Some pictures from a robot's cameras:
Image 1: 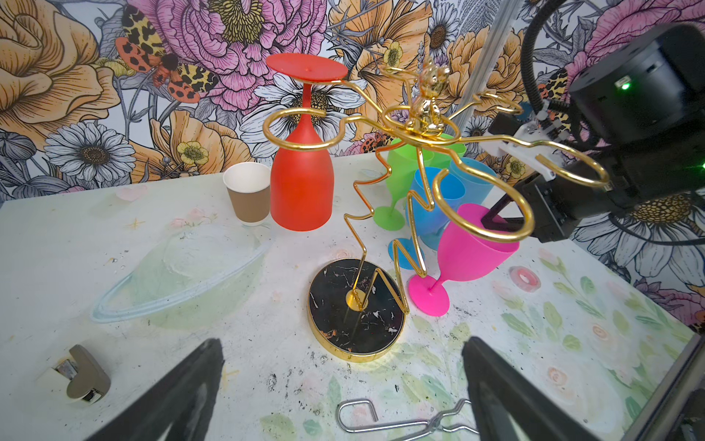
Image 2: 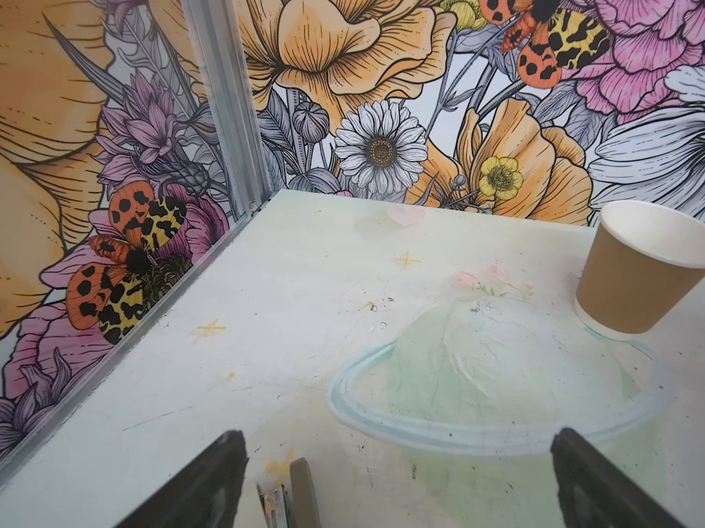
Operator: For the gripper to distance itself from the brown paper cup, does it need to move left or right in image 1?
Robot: right
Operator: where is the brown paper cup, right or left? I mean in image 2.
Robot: right
